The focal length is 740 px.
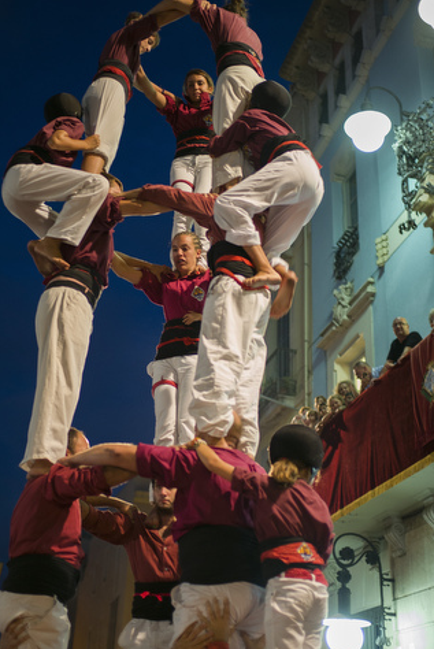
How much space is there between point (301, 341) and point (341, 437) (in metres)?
7.52

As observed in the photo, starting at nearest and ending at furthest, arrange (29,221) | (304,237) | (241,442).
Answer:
(241,442) < (29,221) < (304,237)

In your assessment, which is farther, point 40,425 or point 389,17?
point 389,17

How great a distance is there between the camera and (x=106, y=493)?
14.2ft

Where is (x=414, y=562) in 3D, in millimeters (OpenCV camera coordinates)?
(2688, 3241, 10173)

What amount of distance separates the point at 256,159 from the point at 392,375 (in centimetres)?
443

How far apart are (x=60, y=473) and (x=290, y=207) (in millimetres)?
2581

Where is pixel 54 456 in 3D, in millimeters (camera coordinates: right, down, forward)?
(-1048, 850, 4743)

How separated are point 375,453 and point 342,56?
12.9 meters

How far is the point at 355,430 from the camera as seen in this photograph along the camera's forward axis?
1000 cm

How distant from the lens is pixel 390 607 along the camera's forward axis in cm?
1048

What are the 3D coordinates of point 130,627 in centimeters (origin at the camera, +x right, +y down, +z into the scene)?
(-56, 196, 477)

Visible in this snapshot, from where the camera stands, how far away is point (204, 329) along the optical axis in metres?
4.94

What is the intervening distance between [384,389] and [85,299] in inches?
202

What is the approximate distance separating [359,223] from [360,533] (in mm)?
6892

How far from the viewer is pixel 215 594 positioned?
11.8ft

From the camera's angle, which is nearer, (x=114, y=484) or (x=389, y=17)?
(x=114, y=484)

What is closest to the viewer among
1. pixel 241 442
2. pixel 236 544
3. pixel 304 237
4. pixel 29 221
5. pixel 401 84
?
pixel 236 544

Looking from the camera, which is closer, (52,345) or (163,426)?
(52,345)

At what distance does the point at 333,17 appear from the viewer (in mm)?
18934

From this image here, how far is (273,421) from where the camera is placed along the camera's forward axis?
712 inches

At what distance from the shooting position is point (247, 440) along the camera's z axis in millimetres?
4792

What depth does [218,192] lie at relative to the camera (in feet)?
19.1
